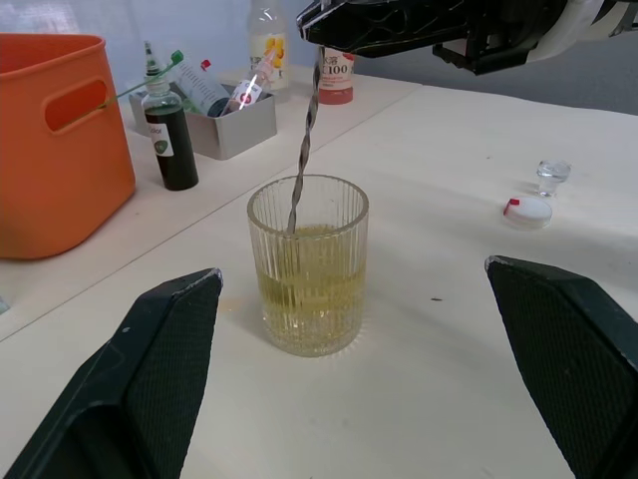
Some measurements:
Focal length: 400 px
To tow the bottle at (162, 107) closer to the centre of the photo, which side of it should the rope be tied to, right or left?
=> Right.
Suppose the white cap at (525, 212) leans over sideways onto the bottle at (162, 107). Which side of the white cap at (525, 212) should be propped, left or right, camera's view?
=> Left.
